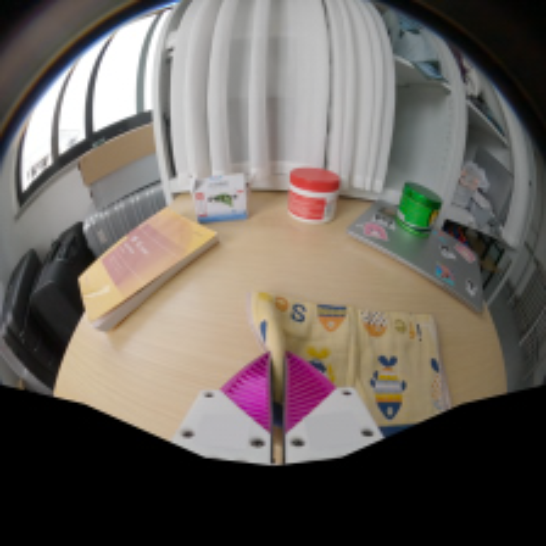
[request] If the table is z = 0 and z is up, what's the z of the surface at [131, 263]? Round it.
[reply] It's 2 centimeters up.
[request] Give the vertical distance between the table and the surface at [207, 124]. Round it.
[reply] It's 19 centimeters up.
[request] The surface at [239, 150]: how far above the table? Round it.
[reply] Its height is 12 centimeters.
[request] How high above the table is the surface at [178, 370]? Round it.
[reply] It's 0 centimeters up.
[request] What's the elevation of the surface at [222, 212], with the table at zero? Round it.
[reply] Its height is 2 centimeters.
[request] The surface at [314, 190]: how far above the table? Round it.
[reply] It's 7 centimeters up.
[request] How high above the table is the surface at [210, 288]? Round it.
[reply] Its height is 0 centimeters.
